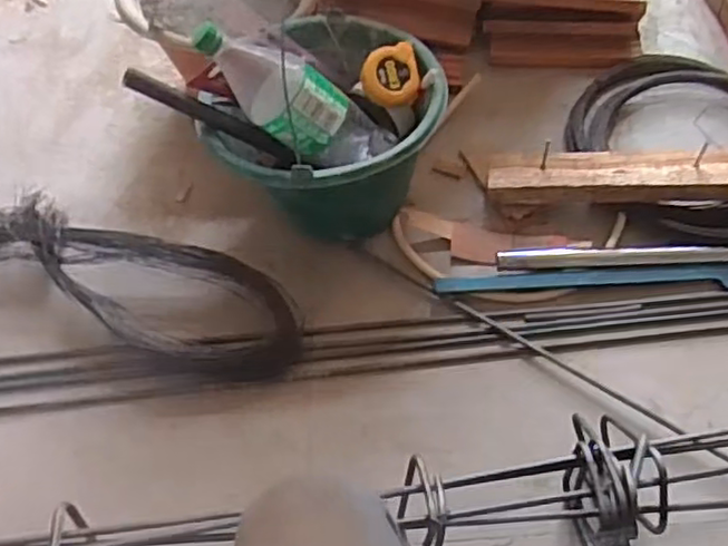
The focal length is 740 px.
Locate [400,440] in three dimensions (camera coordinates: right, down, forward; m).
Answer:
(0.043, 0.182, 0.804)

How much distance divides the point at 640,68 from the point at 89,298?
31.03 inches

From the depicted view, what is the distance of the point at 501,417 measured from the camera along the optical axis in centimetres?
79.8

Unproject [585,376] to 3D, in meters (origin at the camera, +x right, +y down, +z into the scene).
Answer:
(0.254, 0.117, 0.818)

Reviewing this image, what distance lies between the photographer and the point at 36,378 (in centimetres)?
89.4

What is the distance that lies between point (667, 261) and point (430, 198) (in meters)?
0.309

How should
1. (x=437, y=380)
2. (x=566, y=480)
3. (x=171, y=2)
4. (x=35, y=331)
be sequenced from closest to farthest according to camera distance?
(x=566, y=480) → (x=437, y=380) → (x=35, y=331) → (x=171, y=2)

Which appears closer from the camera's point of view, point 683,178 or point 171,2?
point 683,178

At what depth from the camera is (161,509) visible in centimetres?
80.0

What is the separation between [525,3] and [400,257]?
1.404 ft

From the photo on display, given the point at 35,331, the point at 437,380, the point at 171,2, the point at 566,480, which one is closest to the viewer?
the point at 566,480

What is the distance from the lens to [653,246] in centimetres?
88.0

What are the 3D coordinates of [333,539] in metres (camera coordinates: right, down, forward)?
(-0.019, 0.186, 0.519)

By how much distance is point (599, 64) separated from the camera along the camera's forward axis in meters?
1.047

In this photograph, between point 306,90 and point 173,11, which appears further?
point 173,11

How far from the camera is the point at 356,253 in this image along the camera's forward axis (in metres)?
0.965

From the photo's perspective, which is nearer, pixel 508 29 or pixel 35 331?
pixel 35 331

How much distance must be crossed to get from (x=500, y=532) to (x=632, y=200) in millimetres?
427

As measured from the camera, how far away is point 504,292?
2.889ft

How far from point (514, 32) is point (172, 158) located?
20.49 inches

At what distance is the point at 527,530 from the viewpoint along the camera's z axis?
74.2 centimetres

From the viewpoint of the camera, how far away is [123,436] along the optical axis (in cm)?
84.4

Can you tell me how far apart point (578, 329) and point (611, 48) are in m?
0.463
